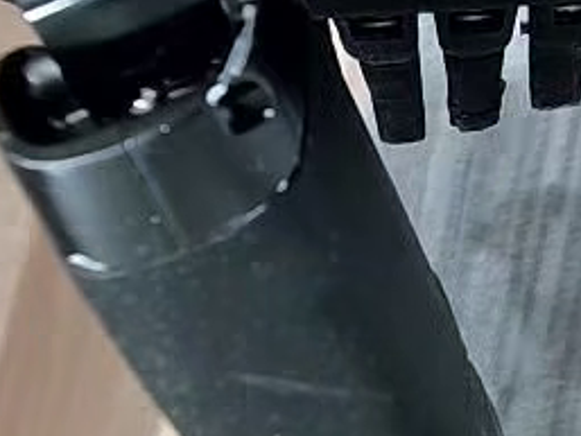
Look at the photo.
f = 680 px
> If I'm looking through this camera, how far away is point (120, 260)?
Estimated at 2.8 in.
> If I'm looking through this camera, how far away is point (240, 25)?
Estimated at 2.6 in.
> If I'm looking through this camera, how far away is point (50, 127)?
Estimated at 2.8 in.
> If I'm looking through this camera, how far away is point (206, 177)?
Estimated at 2.6 in.
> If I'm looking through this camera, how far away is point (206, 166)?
Estimated at 2.6 in.
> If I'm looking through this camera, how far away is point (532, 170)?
Estimated at 24.5 in.
